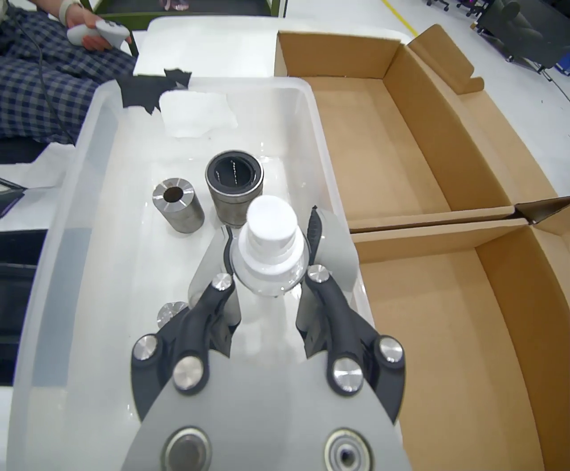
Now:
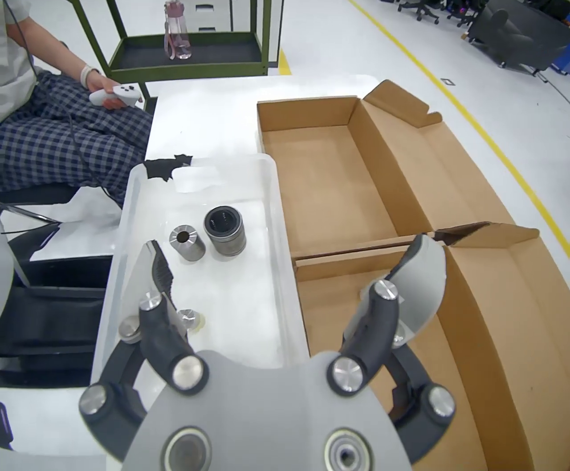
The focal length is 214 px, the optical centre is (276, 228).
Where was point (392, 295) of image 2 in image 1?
moved
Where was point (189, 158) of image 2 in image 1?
[187, 75]
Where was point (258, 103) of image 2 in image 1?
[280, 33]
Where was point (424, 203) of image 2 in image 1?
[496, 170]
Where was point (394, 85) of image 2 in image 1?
[443, 32]
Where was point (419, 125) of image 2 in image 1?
[460, 91]
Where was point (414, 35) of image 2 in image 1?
[424, 18]
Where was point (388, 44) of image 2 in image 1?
[398, 25]
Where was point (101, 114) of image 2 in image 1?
[78, 55]
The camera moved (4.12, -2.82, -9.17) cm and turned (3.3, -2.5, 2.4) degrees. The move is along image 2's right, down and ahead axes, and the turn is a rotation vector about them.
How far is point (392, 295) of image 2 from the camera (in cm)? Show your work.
In image 1: it moved, so can't triangulate
Estimated depth ~ 7.9 cm
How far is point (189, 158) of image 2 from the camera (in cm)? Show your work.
In image 1: (187, 75)
Lens distortion: too large to triangulate
Estimated depth ~ 29.0 cm
